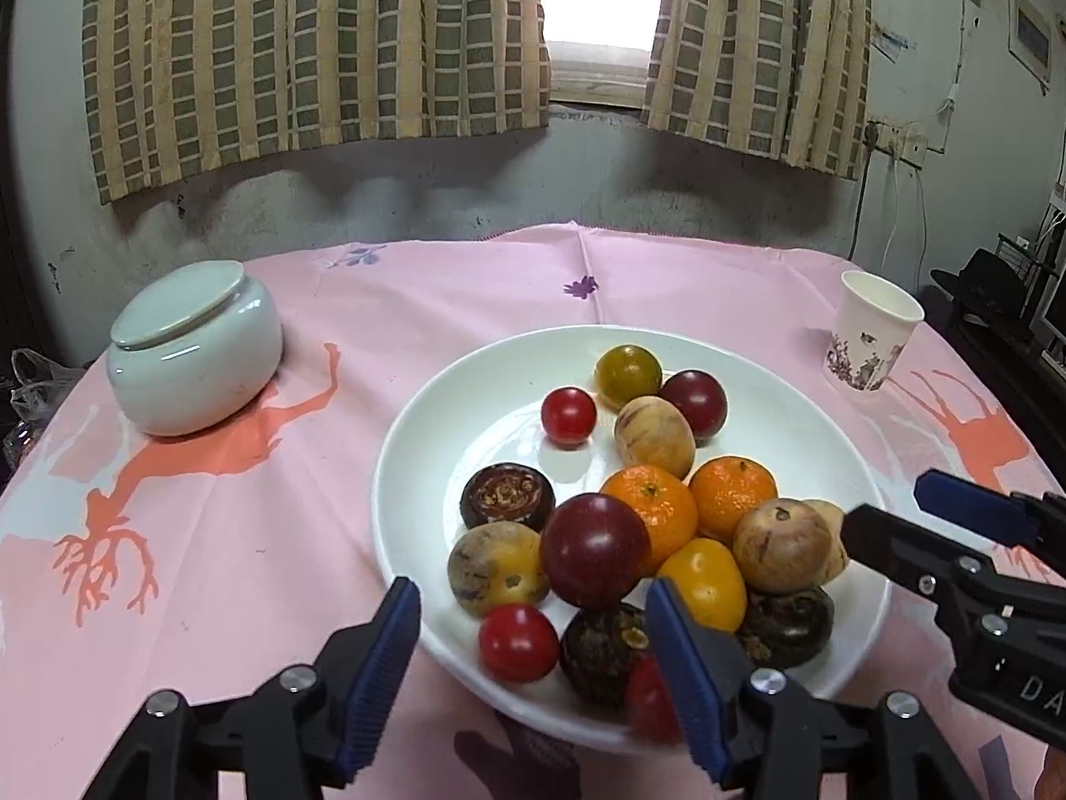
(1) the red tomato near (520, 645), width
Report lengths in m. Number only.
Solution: 0.027
